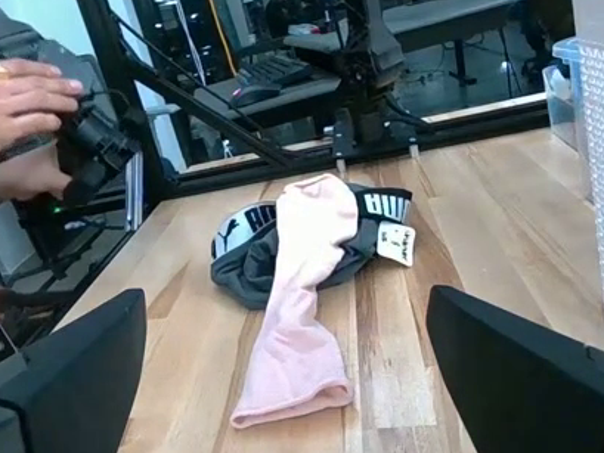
Question: remaining gripper advance to the pink cloth at [297, 384] in cm?
Answer: 17.3 centimetres

Question: Need the left-right offset of the pink cloth at [297, 384] wrt the fingertips. In cm, please.
Answer: right 2.4 centimetres

Question: How far off are the gripper fingertips from the white paper tag at [396, 235] in cm?
Answer: 37.3 centimetres

Question: Which vertical way does the arm shift, in its camera's picture, to aim straight at the pink cloth at [297, 384]?
Answer: down

